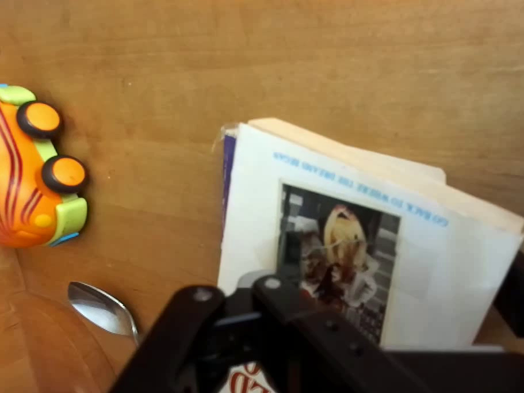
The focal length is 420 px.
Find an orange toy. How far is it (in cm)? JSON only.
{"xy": [12, 172], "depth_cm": 28.8}
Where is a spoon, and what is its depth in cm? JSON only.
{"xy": [101, 308], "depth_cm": 33.4}
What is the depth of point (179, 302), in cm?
11.0
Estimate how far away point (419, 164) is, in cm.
18.0
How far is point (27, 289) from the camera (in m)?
0.431
